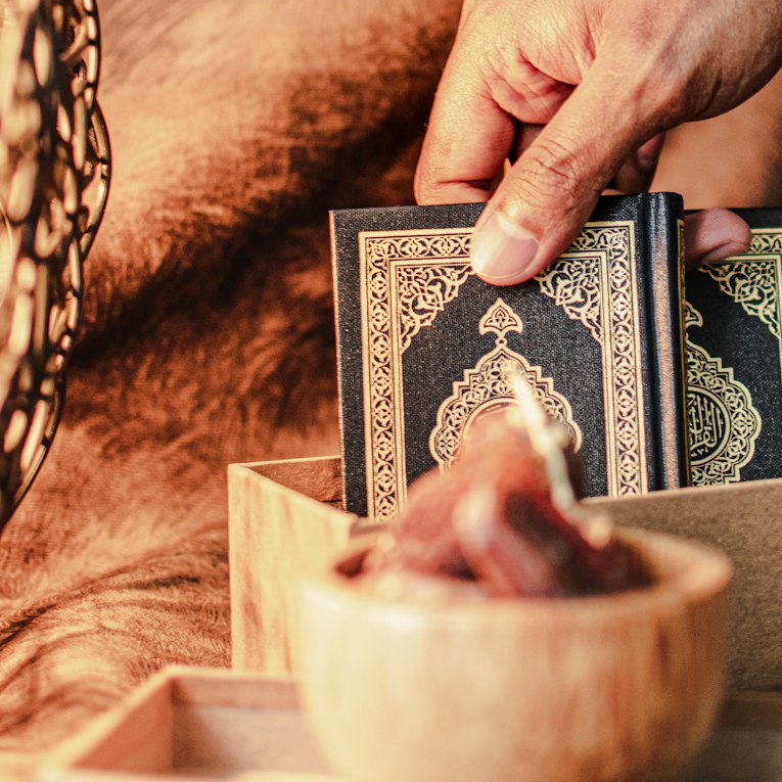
will need to grip the black and gold book at pixel [491, 329], how wide is it
A: 0.097 metres
B: 0.137 metres
C: 0.195 metres
Answer:
A: 0.097 metres
Work out how far the light wood bowl is from the camera's viewpoint.
A: 0.458 metres
B: 0.820 metres
Answer:
A: 0.458 metres
I'd like to know the distance between the light wood bowl at pixel [519, 682] and the black and gold book at pixel [491, 329].
A: 0.122 metres
B: 0.228 metres
Answer:
B: 0.228 metres
